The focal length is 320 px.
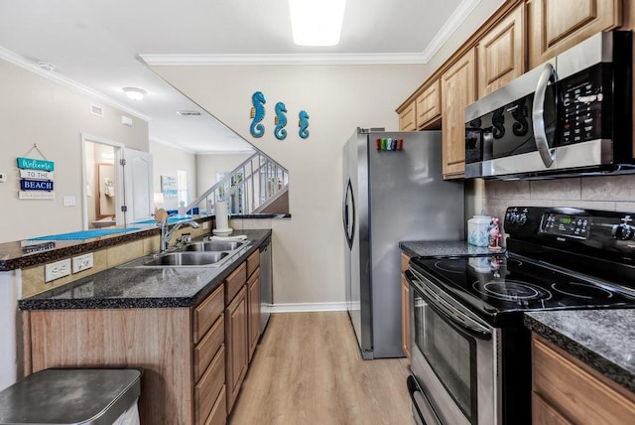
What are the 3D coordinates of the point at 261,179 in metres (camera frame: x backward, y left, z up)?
(-5.07, 0.89, 0.53)

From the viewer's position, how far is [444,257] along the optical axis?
178 centimetres

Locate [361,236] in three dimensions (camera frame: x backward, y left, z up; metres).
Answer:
(-2.40, -0.33, -0.18)

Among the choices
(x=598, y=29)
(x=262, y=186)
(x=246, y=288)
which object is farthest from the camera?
(x=262, y=186)

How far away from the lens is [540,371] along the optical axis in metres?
0.89

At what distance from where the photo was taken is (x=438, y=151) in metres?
2.36

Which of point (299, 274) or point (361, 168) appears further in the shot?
point (299, 274)

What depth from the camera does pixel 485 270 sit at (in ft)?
4.90

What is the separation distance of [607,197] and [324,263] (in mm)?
2483

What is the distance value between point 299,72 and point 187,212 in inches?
117

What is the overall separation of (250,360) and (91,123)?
399cm

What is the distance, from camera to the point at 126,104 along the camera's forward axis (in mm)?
4965

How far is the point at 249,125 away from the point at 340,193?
119 centimetres

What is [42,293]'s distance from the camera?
126 cm

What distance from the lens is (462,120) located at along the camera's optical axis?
75.8 inches

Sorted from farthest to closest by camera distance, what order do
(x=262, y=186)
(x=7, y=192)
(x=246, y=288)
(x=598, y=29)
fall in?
1. (x=262, y=186)
2. (x=7, y=192)
3. (x=246, y=288)
4. (x=598, y=29)

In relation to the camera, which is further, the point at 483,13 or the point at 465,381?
the point at 483,13

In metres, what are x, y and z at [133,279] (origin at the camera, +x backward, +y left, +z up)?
(-1.47, 0.84, -0.31)

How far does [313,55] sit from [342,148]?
989 mm

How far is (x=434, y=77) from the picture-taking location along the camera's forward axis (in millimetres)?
2287

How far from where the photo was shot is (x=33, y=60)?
333 cm

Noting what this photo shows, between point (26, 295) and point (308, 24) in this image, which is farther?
point (308, 24)

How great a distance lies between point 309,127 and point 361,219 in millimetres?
1427
